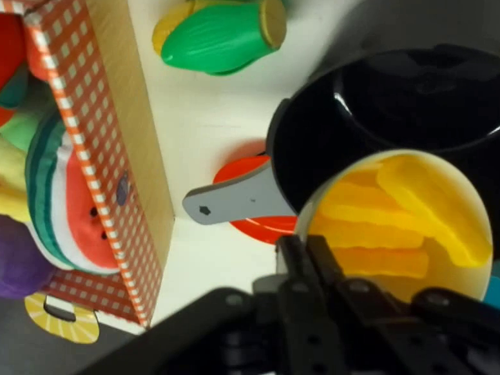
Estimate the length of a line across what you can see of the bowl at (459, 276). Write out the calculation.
Actual size ≈ 6.9 cm
Edge pixels: (322, 186), (492, 260)
Apparent size = √((492 - 322)² + (260 - 186)²) = 185 px
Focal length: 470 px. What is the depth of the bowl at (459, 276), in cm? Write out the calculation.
Depth = focal length · actual size / apparent size = 470 · 6.9 / 185 = 17.5 cm
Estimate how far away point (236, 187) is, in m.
0.251
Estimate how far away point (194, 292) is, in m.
0.508
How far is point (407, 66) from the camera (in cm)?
23.9
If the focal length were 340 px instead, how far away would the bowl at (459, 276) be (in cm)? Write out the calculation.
Depth = focal length · actual size / apparent size = 340 · 6.9 / 185 = 12.7 cm
